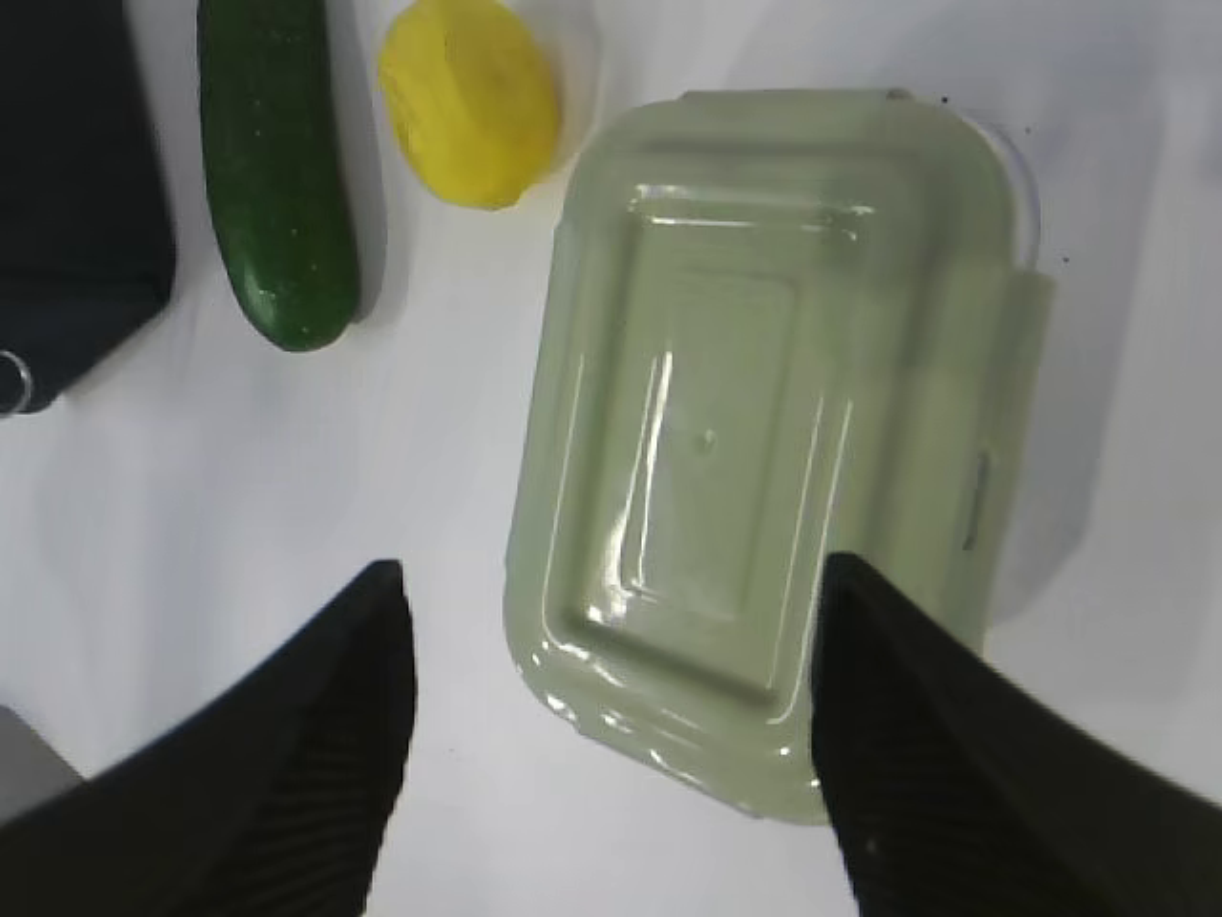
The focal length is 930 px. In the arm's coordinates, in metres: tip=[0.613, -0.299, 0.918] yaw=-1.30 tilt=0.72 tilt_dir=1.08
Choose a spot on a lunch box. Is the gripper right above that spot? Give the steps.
Lunch box: at (764, 449)
Where the gripper would land: (887, 540)
Offset right in the image ≈ -0.008 m
Offset up in the image ≈ 0.023 m
Image right, in the arm's axes = (cos(yaw), sin(yaw)) = (cos(-1.30), sin(-1.30)) = (0.267, -0.964)
Image up, in the arm's axes = (-sin(yaw), cos(yaw)) = (0.964, 0.267)
Move = offset right × image right + offset up × image up = -0.008 × (0.267, -0.964) + 0.023 × (0.964, 0.267) = (0.020, 0.014) m
New position = tip + move = (0.613, -0.299) + (0.020, 0.014) = (0.633, -0.285) m
Distance to move = √(0.020² + 0.014²) = 0.024 m
Lined up (within 0.02 m)? 0.024 ≥ 0.02, so no
